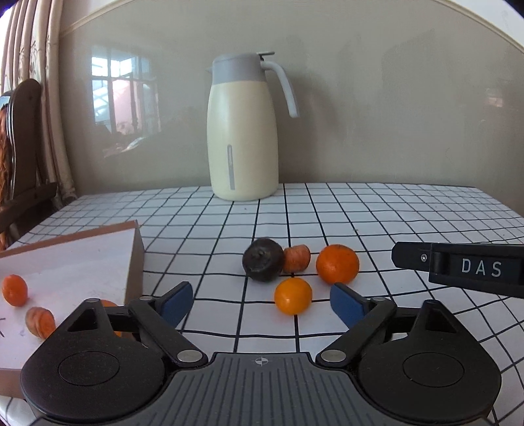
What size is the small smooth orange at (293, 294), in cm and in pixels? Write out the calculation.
Actual span ≈ 3.2 cm
Endpoints: (279, 309), (306, 282)
Span in the image = √((306 - 279)² + (309 - 282)²) = 38 px
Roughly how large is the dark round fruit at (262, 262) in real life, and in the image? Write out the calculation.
Actual span ≈ 4.3 cm
Endpoints: (254, 279), (273, 240)
Span in the image = √((273 - 254)² + (279 - 240)²) = 43 px
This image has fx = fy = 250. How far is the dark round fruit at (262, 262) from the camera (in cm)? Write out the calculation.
Distance = focal length × actual span / span in the image = 250 × 4.3 / 43 = 25.0 cm
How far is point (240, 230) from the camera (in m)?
0.345
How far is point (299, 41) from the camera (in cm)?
42.3
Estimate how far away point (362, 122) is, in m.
0.493
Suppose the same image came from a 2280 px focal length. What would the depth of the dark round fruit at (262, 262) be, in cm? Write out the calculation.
Distance = focal length × actual span / span in the image = 2280 × 4.3 / 43 = 228.0 cm
